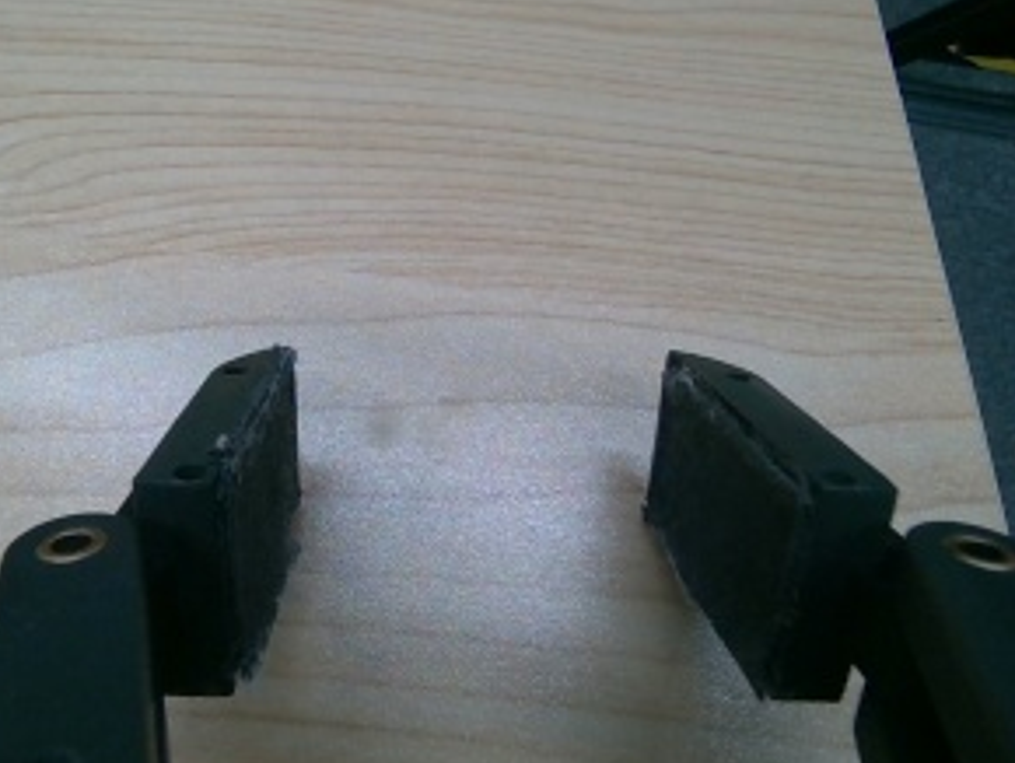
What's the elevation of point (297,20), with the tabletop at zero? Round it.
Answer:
0 centimeters
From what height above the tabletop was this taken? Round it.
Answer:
10 centimeters
